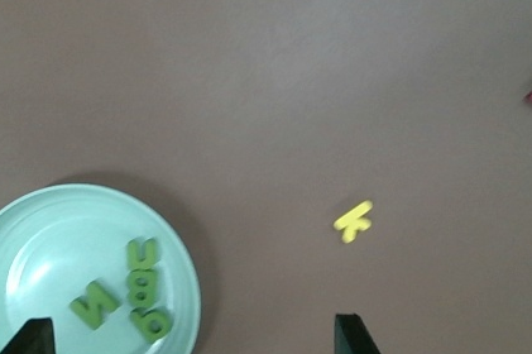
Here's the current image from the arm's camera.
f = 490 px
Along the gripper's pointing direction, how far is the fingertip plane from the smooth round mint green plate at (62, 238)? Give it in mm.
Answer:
248 millimeters
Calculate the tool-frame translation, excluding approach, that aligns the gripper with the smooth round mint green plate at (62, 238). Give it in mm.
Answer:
Left 128 millimeters / down 47 millimeters
